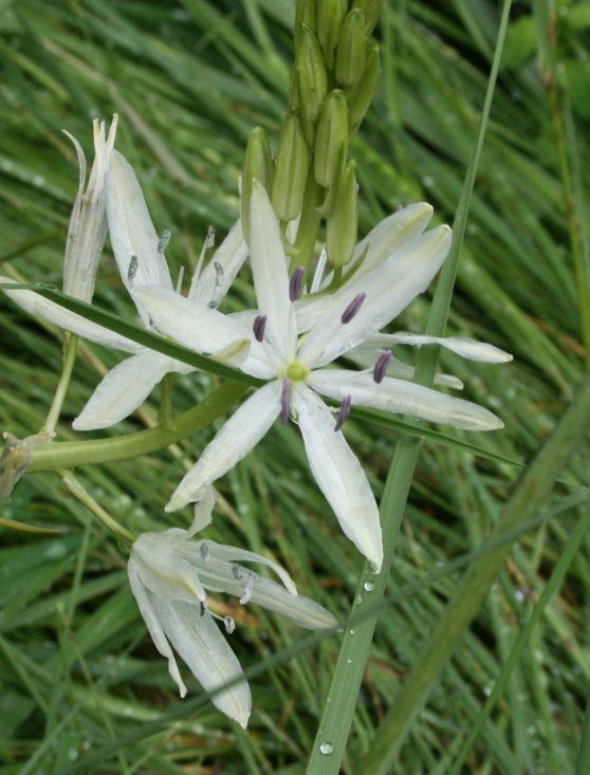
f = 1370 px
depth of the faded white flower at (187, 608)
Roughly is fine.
approximately 9 inches
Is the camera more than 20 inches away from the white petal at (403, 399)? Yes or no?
no
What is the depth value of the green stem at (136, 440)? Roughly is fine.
approximately 9 inches
